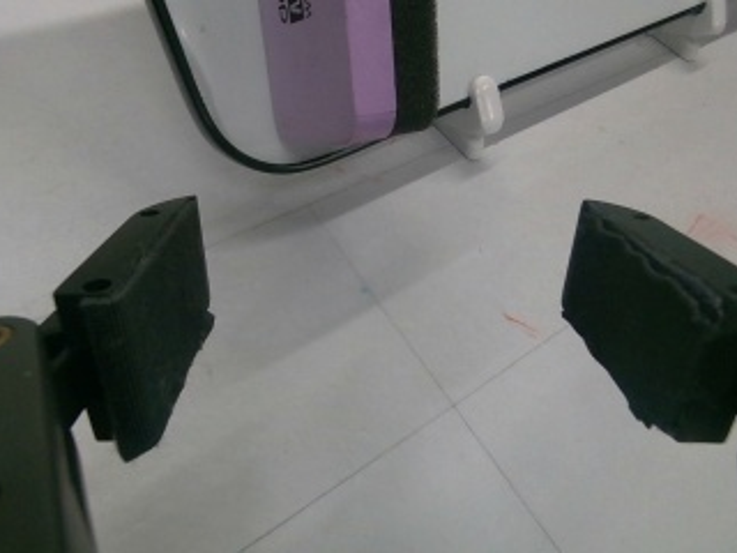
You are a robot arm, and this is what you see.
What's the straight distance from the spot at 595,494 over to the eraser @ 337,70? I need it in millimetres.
Approximately 145 millimetres.
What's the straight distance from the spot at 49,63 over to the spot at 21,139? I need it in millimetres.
Approximately 46 millimetres.
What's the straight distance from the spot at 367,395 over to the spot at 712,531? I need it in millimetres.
Approximately 114 millimetres.
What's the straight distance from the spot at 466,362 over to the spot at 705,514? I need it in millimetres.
Approximately 86 millimetres.
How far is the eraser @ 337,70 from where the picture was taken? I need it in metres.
Roughly 0.123 metres.
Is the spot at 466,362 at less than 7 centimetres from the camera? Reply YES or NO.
NO.
